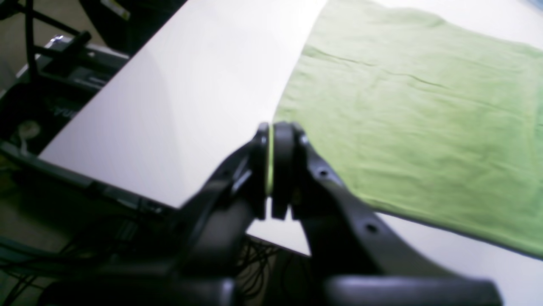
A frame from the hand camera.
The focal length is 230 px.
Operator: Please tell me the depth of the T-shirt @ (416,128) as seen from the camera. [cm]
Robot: The camera is 27.2 cm from the T-shirt @ (416,128).
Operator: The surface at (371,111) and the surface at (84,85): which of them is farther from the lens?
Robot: I'd go with the surface at (84,85).
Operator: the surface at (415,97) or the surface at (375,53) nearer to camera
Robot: The surface at (415,97) is closest.
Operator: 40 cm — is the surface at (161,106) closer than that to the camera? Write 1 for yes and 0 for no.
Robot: 1
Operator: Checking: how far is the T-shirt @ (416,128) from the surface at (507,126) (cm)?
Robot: I get 11.6 cm.
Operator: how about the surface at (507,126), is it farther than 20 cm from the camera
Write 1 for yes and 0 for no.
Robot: 1
